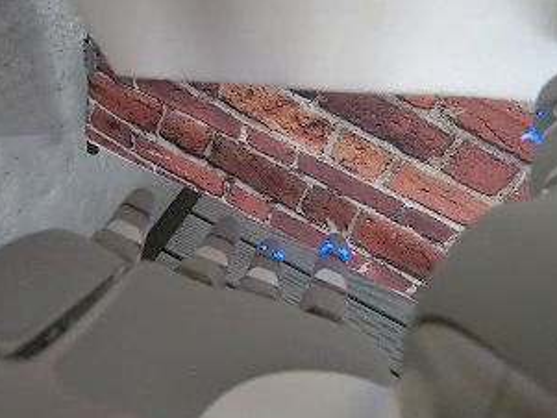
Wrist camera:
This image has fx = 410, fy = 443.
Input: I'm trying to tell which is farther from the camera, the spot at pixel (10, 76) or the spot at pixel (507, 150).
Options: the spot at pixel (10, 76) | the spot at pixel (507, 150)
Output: the spot at pixel (10, 76)
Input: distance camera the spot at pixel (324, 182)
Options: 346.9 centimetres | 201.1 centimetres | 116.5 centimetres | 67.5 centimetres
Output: 67.5 centimetres
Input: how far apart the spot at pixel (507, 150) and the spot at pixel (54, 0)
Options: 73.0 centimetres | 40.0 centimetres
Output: 73.0 centimetres
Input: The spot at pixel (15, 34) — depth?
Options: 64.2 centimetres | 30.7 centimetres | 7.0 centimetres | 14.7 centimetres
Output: 64.2 centimetres
